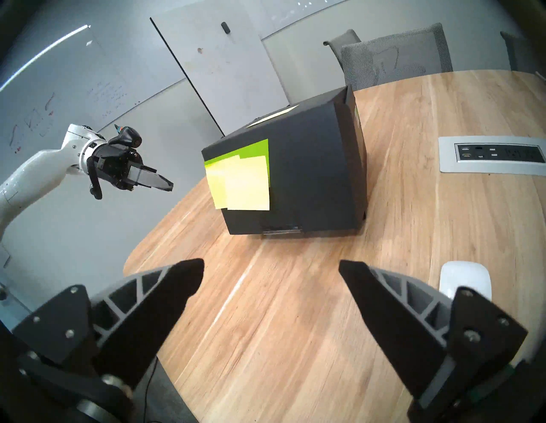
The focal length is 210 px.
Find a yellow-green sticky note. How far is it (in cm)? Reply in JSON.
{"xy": [247, 181], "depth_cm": 30.2}
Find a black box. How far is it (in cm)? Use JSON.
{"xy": [317, 149], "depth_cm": 24.5}
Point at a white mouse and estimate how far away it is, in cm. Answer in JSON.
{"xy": [457, 273], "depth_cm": 19.4}
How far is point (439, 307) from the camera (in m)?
0.059
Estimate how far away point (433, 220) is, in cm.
26.5
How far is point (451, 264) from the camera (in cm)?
20.7
